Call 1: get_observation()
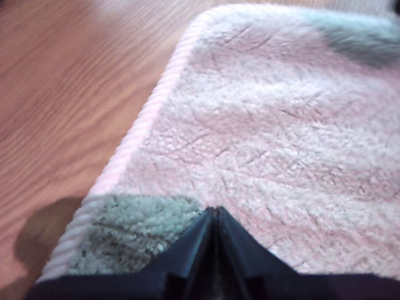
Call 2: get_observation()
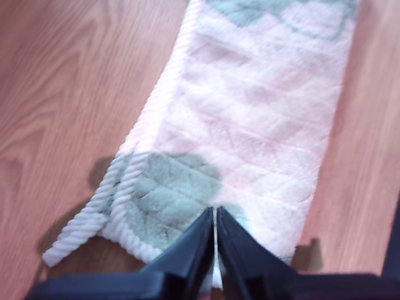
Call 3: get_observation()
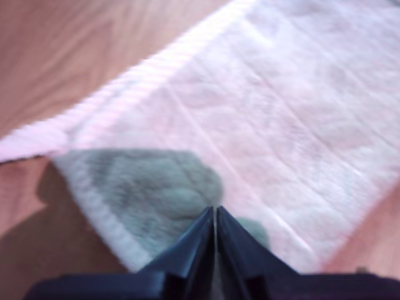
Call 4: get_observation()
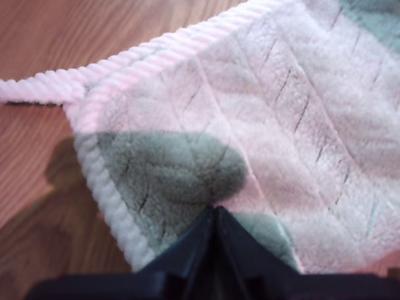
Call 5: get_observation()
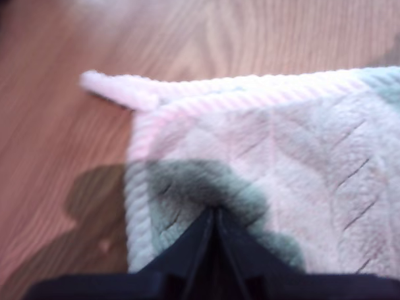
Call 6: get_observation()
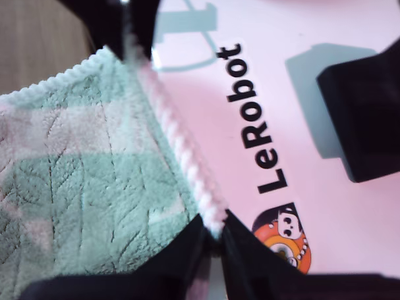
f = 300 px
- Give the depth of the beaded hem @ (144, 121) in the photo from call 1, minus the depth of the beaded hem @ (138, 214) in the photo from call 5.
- 0.027 m
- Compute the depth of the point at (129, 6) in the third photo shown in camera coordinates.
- 0.194 m
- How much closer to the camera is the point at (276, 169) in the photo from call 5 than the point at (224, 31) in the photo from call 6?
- 0.088 m
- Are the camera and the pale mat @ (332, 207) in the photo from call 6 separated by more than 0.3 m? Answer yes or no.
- no
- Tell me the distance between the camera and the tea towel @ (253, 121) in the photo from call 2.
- 0.228 m
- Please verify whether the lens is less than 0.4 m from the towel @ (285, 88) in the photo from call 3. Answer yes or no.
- yes
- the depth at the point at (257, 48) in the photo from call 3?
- 0.177 m
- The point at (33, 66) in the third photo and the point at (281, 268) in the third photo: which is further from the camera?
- the point at (33, 66) in the third photo
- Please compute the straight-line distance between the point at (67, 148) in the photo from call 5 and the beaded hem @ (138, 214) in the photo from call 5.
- 0.058 m
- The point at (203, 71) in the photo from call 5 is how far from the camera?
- 0.167 m
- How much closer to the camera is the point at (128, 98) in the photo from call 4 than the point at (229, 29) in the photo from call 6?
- 0.074 m
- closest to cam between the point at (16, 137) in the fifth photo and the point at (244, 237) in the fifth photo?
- the point at (244, 237) in the fifth photo
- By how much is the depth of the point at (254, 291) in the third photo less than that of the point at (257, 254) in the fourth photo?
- 0.024 m
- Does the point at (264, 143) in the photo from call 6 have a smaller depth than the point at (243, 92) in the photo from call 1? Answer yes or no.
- no
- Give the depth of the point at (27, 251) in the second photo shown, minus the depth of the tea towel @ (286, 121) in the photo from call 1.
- 0.054 m
